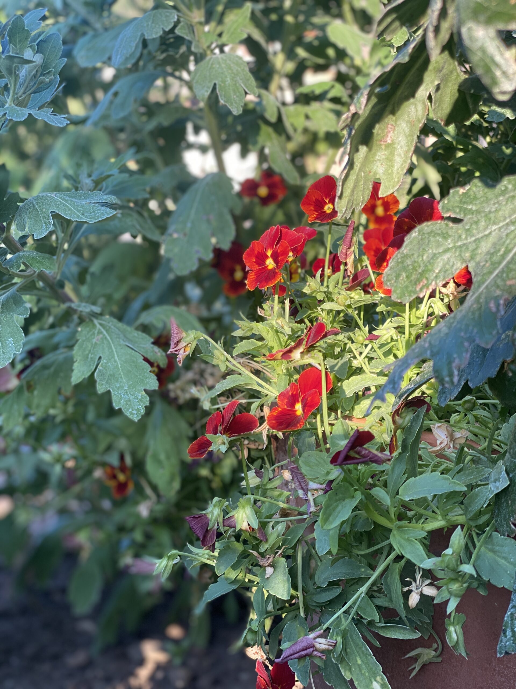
The depth at the green leaf @ (x=390, y=127) is 46 cm.
The depth at the small green leaflet @ (x=117, y=362) is 53 cm.
The depth at the red pansy flower @ (x=303, y=342) is 45 cm.
The depth at the spot at (x=329, y=515) is 42 cm.
The depth at the slender green stem @ (x=300, y=579) is 44 cm.
The depth at the leaf with spots @ (x=201, y=222) is 66 cm.
Between the green stem @ (x=327, y=254) and the spot at (x=121, y=427), the one that lies farther from the camera is the spot at (x=121, y=427).
